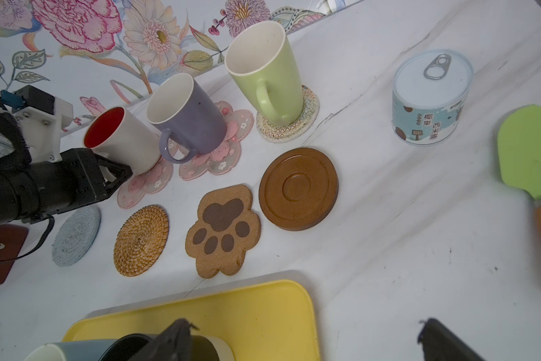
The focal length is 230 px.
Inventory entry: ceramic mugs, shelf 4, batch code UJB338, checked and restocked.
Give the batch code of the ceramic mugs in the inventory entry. UJB338
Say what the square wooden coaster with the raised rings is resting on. It's round, on a white marbled surface
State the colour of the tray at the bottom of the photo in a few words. Yellow
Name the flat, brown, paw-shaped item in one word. Coaster
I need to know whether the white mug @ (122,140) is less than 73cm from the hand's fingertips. yes
